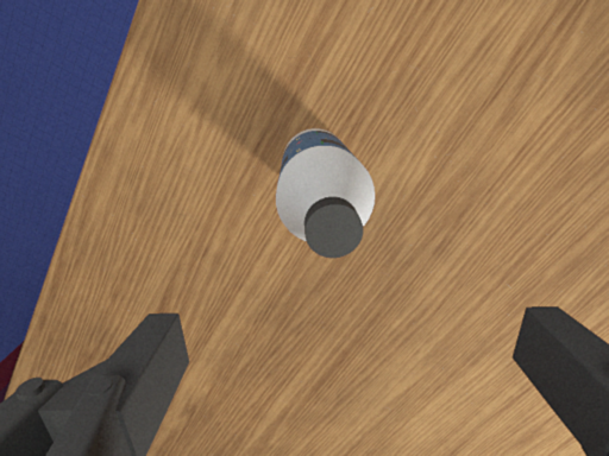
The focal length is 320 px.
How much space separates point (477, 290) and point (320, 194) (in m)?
0.304

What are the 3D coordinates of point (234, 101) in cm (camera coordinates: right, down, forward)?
(-6.4, -11.7, 29.7)

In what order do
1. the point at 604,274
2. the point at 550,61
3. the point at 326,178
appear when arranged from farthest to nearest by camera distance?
the point at 604,274, the point at 550,61, the point at 326,178

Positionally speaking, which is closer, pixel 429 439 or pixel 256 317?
pixel 256 317

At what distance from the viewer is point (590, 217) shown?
353mm

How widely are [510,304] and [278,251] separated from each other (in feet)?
0.965

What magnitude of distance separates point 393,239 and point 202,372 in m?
0.303

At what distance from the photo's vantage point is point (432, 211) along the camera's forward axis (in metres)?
0.345

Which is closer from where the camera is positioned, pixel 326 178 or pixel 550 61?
pixel 326 178

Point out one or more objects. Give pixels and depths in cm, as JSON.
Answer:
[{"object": "bottle", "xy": [319, 182], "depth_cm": 18.3}]

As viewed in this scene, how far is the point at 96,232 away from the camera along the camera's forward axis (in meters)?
0.344

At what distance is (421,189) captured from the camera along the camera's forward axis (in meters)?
0.335

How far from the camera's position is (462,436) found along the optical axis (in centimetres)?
49.4

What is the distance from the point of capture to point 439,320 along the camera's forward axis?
0.403 m

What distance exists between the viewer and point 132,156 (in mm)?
314

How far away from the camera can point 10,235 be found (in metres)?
1.268

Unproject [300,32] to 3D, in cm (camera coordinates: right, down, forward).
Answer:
(-0.4, -16.8, 27.6)

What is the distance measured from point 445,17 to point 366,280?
268mm
